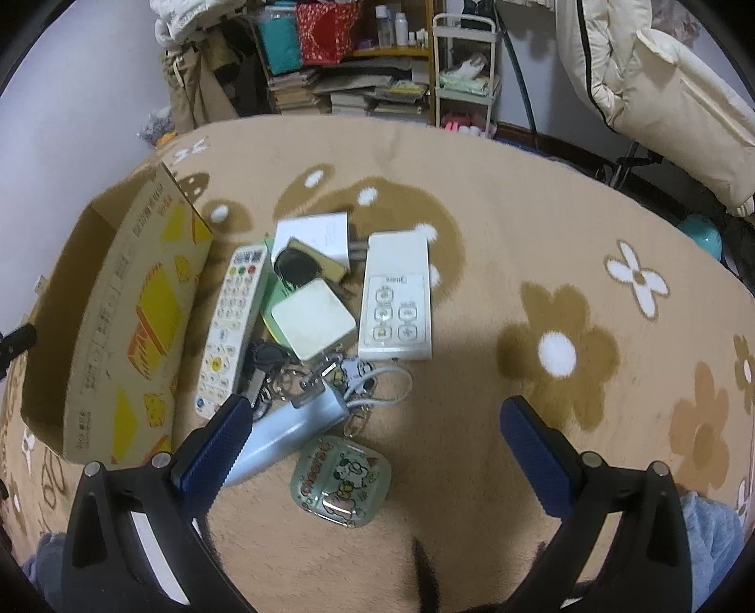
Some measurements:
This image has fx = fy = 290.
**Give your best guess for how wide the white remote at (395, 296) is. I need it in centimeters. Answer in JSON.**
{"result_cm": 4.8}

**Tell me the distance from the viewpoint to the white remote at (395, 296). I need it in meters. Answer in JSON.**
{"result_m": 0.203}

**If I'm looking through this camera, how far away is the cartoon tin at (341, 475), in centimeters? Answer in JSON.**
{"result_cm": 14.5}

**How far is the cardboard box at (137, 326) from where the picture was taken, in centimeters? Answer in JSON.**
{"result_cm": 16.0}

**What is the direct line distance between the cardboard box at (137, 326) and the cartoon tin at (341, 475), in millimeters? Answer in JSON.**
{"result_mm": 176}

